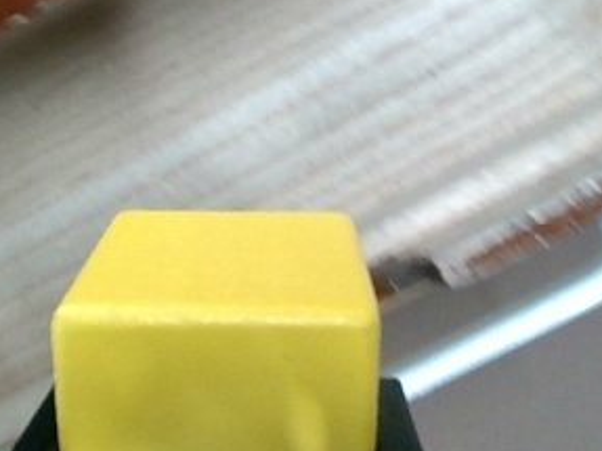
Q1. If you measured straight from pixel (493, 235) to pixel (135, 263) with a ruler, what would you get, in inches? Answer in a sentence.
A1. From pixel (493, 235) to pixel (135, 263) it is 4.2 inches.

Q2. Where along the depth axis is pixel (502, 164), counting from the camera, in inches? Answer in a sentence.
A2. The picture puts pixel (502, 164) at a depth of 9.8 inches.

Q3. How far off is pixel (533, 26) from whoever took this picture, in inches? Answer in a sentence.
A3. Measured from the camera, pixel (533, 26) is 10.8 inches away.

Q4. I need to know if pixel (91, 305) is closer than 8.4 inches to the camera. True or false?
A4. True.

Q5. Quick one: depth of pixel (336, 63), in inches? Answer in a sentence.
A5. The distance between the lens and pixel (336, 63) is 11.0 inches.

